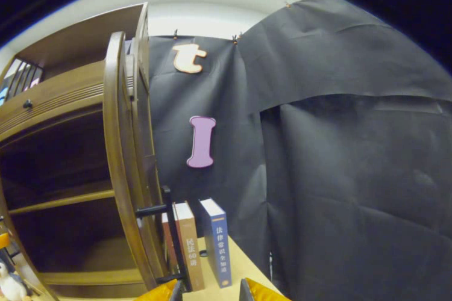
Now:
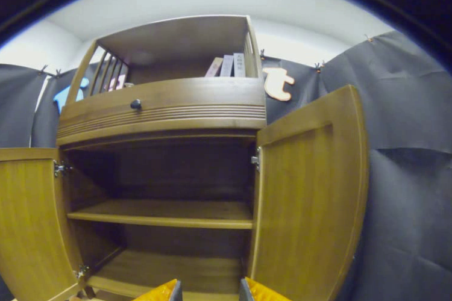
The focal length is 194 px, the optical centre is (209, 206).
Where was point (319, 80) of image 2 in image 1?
[235, 51]
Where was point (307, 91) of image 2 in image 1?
[221, 61]
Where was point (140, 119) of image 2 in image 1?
[31, 115]
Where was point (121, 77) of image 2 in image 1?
[35, 80]
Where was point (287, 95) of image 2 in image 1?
[198, 67]
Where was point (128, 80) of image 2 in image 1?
[41, 81]
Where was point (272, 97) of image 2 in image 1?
[181, 71]
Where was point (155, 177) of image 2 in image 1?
[67, 166]
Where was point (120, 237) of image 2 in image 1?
[52, 231]
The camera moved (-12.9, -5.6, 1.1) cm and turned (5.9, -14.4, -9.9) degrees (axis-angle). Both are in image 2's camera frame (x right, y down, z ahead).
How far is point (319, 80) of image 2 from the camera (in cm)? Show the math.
Same point in image 1: (235, 51)
Lens distortion: too large to triangulate
Depth by eye ≈ 76.0 cm
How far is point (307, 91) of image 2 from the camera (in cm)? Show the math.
Same point in image 1: (221, 61)
Lens distortion: too large to triangulate
Depth by eye ≈ 76.9 cm
